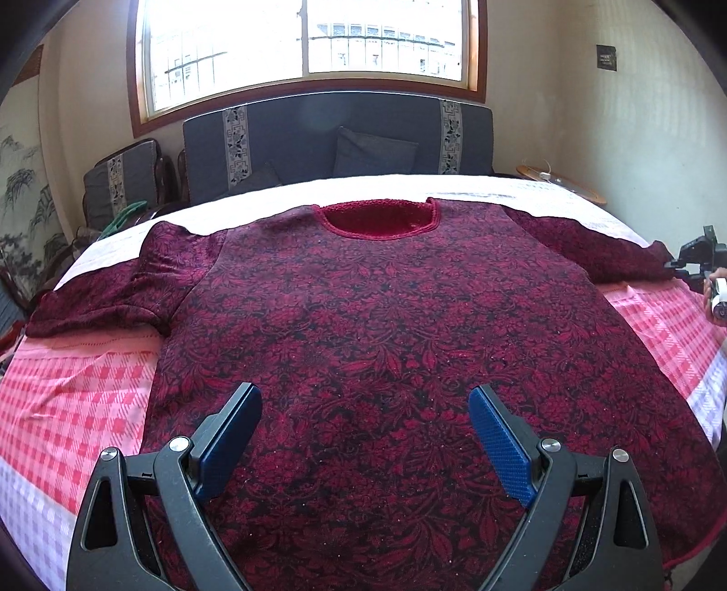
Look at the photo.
In this photo, does the dark blue sofa located at (318, 137) lie less than 30 inches from the point the shot was taken from? Write 1 for yes and 0 for no.
Answer: 0
which one closer to camera, the dark red floral sweater located at (386, 341) or the spot at pixel (246, 413)?
Answer: spot at pixel (246, 413)
Along the viewing direction, how far away is the spot at pixel (564, 288) in inches? Leave out the unit.
Answer: 9
Is the spot at pixel (252, 419) nearer than 9 inches to the camera or not? Write 1 for yes and 0 for no.
Answer: 1
